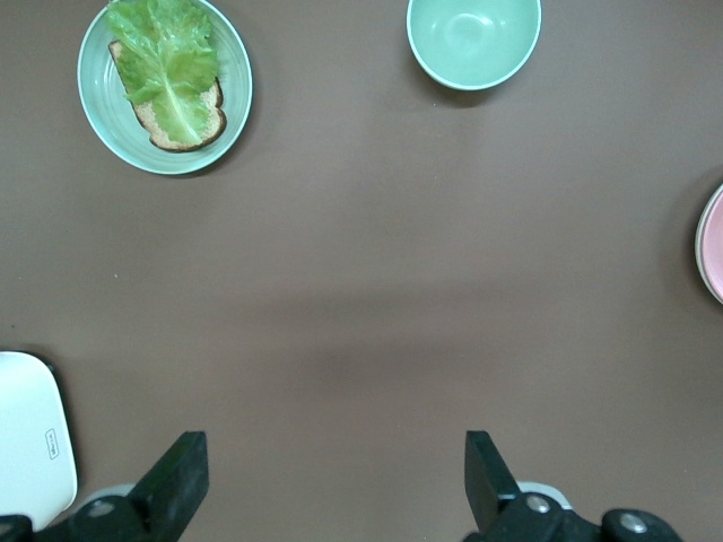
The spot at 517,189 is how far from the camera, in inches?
I'd say 20 inches.
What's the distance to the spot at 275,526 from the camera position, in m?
The camera is 0.60 meters from the spot at 275,526.
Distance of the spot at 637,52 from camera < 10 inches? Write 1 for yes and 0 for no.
0
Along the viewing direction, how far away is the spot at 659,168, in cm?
The spot at 659,168 sits about 50 centimeters away.
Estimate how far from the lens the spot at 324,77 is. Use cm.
About 50 centimeters from the camera.
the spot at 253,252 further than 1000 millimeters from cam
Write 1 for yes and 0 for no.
0
